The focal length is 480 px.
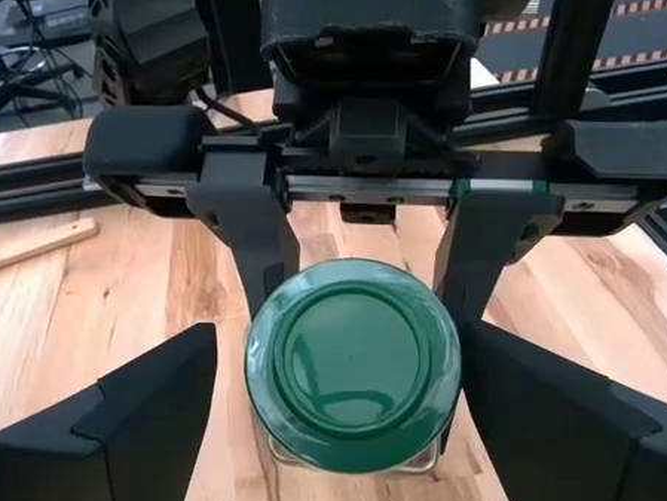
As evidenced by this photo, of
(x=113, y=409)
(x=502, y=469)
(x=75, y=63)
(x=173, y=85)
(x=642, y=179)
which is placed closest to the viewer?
(x=113, y=409)

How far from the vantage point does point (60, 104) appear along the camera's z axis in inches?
88.47

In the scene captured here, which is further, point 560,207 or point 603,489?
point 560,207

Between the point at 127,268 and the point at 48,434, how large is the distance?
35.0cm

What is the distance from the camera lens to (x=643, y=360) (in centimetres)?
29.9

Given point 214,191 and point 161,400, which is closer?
point 161,400

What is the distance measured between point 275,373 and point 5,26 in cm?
227.6

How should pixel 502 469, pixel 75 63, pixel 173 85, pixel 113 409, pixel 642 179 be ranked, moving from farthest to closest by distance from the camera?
pixel 75 63
pixel 173 85
pixel 642 179
pixel 502 469
pixel 113 409

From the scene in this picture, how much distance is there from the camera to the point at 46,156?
47.2cm

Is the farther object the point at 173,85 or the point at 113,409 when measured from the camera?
the point at 173,85

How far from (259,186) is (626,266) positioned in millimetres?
311

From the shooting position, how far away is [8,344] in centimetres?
32.9

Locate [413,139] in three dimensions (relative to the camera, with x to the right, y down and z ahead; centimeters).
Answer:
(2.4, -3.4, 15.1)

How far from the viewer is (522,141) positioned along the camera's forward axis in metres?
0.48

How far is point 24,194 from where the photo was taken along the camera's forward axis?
43.2 centimetres

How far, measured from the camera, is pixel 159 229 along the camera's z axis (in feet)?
1.35

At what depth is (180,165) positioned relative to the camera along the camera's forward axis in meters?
0.15

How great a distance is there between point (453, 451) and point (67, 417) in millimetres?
244

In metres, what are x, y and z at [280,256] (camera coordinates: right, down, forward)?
(-0.017, 0.002, 0.153)

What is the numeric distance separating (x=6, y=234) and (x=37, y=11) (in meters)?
1.87

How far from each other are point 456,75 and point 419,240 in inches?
9.92

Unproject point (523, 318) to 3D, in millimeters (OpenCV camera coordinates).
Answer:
(125, 45, 326)

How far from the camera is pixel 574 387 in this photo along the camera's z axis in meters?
0.07
